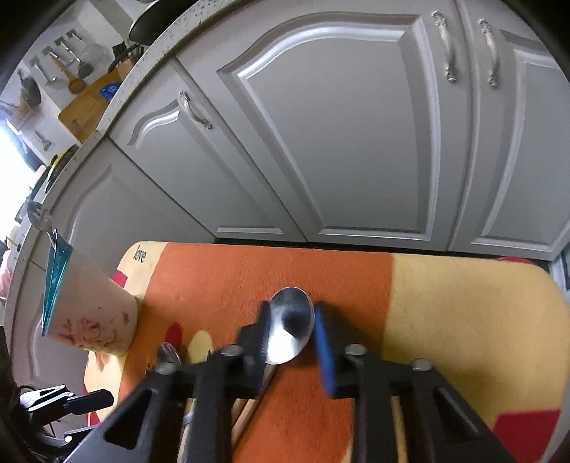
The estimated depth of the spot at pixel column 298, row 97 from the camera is 28.8 cm.
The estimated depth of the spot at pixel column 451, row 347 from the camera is 8.5 cm.
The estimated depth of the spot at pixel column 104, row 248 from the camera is 52.8 cm.
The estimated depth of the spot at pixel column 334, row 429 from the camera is 9.0 cm.
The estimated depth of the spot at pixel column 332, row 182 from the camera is 45.0 cm.
